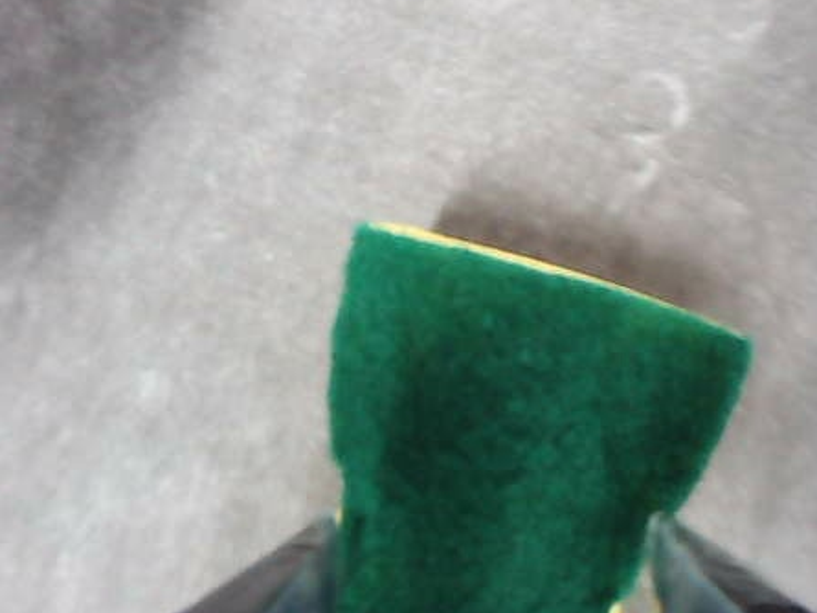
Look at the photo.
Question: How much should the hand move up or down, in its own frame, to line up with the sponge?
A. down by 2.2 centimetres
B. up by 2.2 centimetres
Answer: B

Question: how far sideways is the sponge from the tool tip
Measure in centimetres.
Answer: Right by 0.5 centimetres.

